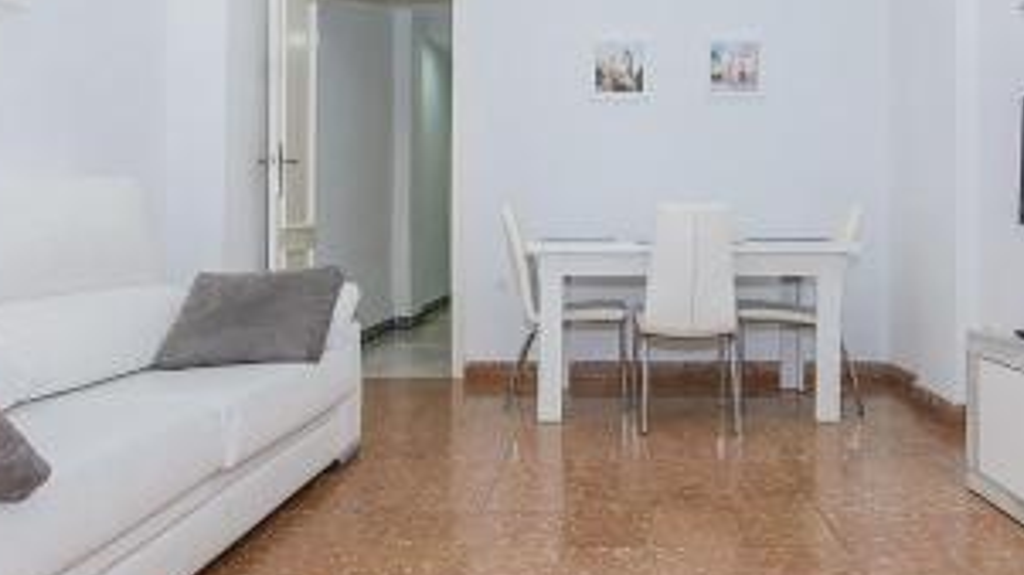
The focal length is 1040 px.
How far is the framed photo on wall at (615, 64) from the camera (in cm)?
570.3
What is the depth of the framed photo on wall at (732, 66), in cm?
568.4
